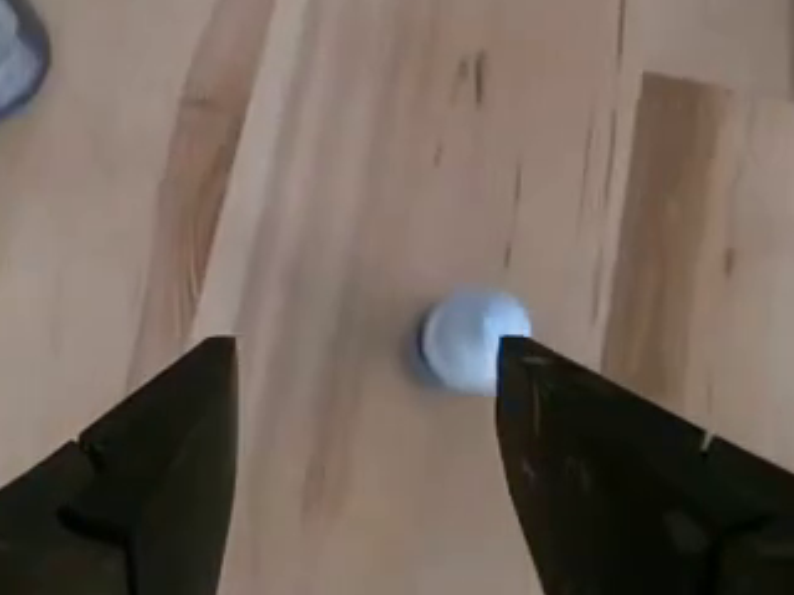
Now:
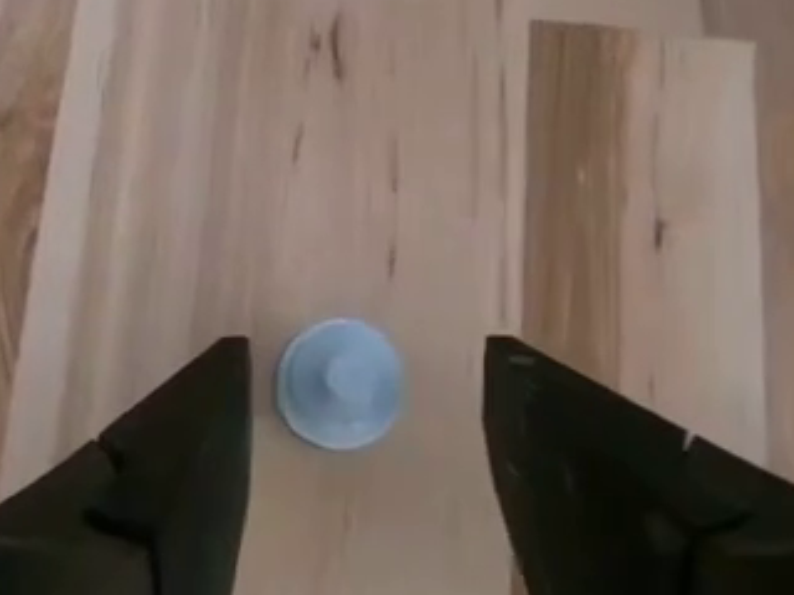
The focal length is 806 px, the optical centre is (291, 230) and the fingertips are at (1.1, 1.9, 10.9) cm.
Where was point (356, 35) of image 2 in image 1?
[496, 68]
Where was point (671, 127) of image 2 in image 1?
[751, 175]
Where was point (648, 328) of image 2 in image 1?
[712, 339]
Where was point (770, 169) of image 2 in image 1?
out of view
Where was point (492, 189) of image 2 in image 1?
[595, 209]
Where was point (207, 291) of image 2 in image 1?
[357, 261]
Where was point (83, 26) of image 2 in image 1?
[274, 34]
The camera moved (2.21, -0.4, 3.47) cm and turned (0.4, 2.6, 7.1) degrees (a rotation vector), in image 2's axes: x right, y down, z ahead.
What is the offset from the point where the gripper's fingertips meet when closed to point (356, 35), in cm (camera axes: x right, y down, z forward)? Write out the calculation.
Same point in image 1: (496, 68)
Lens distortion: small
Without the rotation = (496, 68) rotated by (-0.4, -2.6, -7.1) degrees = (436, 54)
Disparity in x = 436 - 356 = 80 px
Pixels from centre = 436 - 291 = 145 px
Depth = (focal length · move right - pixels from centre · move ahead) / disparity = (806 · 2.21 - 145 · 3.47) / 80 = (1781.26 - 503.15) / 80 = 1278.11 / 80 = 16.0 cm
Right of the camera = (x - centre x) · depth / focal length = (356 - 291) · 16.0 / 806 = 1.3 cm
Down from the camera = (y - centre y) · depth / focal length = (35 - 230) · 16.0 / 806 = -3.9 cm
From the fingertips = (right, down, depth) - fingertips = (1.3, -3.9, 16.0) - (1.1, 1.9, 10.9) = (0.2, -5.8, 5.1) cm
Would closing now pinch that exact spot? no
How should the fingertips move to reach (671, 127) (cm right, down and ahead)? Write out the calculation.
Same point in image 1: (751, 175)
Lens distortion: small, but the point shifts too little to triangulate reliably
Estimated depth ≈ 15.3 cm
Right of the camera = (x - centre x) · depth / focal length = (671 - 291) · 15.3 / 806 = 7.2 cm
Down from the camera = (y - centre y) · depth / focal length = (127 - 230) · 15.3 / 806 = -2.0 cm
From the fingertips = (right, down, depth) - fingertips = (7.2, -2.0, 15.3) - (1.1, 1.9, 10.9) = (6.1, -3.9, 4.4) cm
Would closing now pinch that exact spot? no
